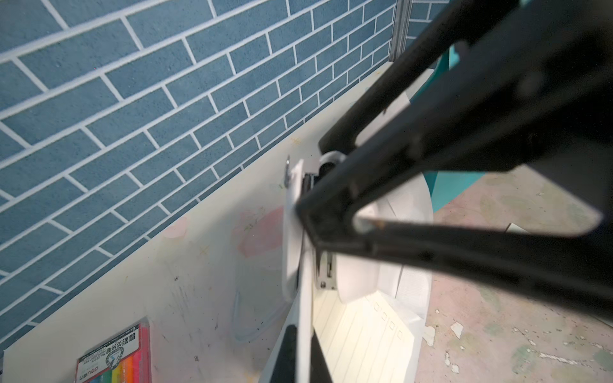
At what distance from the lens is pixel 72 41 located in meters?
0.251

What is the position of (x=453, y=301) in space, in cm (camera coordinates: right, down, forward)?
(20.3, 11.9, 28.2)

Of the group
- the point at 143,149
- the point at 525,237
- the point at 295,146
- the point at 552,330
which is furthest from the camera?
the point at 295,146

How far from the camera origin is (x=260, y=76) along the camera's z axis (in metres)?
0.448

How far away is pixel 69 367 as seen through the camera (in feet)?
1.059

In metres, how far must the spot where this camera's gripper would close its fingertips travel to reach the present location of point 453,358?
0.264

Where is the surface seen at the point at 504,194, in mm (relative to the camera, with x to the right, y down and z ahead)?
(347, -18, 363)

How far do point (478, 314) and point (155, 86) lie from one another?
0.542 meters

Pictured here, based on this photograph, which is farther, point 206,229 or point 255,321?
point 206,229

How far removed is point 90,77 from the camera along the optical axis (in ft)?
0.901

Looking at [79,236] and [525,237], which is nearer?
[525,237]

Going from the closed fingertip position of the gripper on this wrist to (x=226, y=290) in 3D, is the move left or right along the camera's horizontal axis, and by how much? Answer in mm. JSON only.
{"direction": "left", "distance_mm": 118}

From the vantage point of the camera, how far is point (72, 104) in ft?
0.897

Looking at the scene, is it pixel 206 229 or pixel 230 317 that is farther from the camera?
pixel 206 229

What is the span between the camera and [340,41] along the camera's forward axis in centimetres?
55.8

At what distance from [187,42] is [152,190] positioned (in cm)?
24.4

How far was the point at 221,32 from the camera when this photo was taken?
360mm

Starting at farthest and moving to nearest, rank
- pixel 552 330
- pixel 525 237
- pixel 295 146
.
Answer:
pixel 295 146
pixel 552 330
pixel 525 237

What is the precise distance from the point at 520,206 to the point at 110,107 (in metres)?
0.639

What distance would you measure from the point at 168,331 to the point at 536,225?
581 millimetres

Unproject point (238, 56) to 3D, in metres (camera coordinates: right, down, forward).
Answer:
(-0.114, -0.258, 0.397)

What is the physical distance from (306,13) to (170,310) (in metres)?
0.595

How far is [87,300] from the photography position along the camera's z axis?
0.386 m

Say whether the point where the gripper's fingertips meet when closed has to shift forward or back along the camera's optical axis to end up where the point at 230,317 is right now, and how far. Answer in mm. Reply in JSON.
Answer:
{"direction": "forward", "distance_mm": 226}

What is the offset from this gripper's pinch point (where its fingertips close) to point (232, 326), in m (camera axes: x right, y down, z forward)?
(-0.097, 0.114, 0.218)

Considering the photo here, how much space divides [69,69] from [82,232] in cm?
23.7

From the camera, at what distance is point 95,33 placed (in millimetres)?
261
